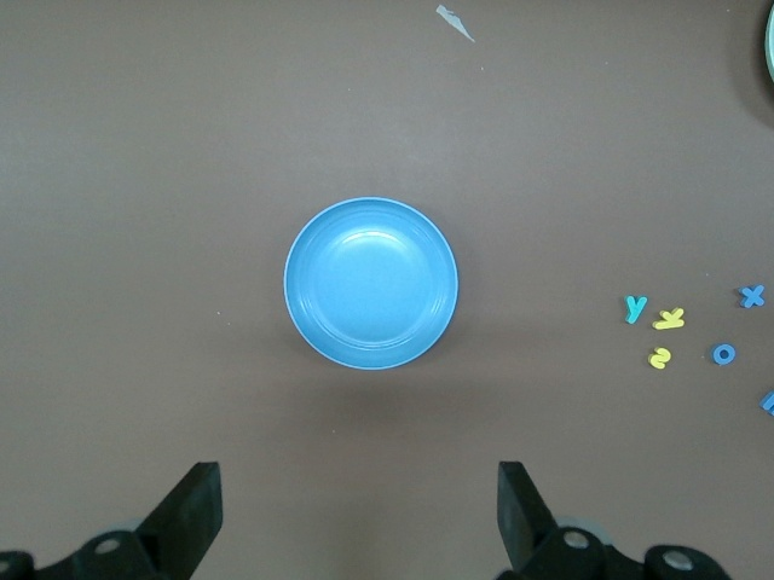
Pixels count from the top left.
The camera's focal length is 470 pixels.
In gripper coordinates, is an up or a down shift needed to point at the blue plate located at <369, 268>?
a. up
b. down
a
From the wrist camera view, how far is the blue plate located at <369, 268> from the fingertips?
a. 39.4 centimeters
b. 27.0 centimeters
a
